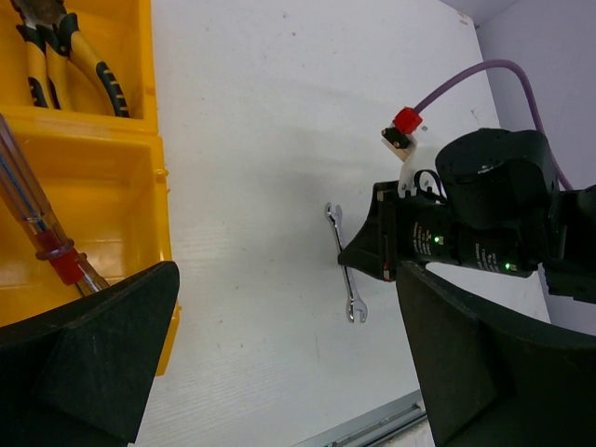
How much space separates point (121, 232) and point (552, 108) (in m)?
0.832

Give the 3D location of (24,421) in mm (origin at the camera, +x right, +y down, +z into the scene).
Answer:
(-53, 37, 70)

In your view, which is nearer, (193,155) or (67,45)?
(67,45)

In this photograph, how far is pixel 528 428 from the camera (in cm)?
6.8

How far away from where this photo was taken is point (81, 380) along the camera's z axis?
0.278 ft

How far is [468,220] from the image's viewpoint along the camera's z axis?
0.275 meters

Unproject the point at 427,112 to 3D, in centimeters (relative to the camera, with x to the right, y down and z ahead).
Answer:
(22.2, -20.3, 63.1)

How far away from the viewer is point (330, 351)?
1.338ft

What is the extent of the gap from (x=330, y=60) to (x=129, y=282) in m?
0.487

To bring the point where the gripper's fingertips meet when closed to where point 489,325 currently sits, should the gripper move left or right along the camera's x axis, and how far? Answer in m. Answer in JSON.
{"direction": "right", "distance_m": 0.047}

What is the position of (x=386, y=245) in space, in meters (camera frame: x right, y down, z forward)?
(0.083, 0.016, 0.353)

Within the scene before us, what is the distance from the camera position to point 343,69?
529 millimetres

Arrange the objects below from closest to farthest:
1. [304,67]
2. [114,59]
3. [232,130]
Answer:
[114,59]
[232,130]
[304,67]

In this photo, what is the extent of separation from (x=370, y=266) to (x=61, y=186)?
0.982 ft

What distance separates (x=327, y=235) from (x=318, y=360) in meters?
0.144

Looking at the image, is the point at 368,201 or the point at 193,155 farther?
the point at 368,201

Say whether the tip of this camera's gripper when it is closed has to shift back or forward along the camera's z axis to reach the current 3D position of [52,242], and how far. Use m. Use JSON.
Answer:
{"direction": "forward", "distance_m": 0.086}

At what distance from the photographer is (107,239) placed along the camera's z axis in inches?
12.02

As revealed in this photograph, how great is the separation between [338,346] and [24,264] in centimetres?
31.0

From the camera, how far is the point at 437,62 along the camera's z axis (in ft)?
2.260

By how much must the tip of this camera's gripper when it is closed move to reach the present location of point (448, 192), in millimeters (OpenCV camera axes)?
(117, -44, 123)

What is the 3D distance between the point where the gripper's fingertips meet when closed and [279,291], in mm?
246

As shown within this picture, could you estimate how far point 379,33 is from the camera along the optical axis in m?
0.601

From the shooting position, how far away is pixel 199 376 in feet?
1.064

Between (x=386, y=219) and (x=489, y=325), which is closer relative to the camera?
(x=489, y=325)

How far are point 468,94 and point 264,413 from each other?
70.0cm

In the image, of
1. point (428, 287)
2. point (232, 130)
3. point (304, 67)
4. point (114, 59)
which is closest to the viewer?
point (428, 287)
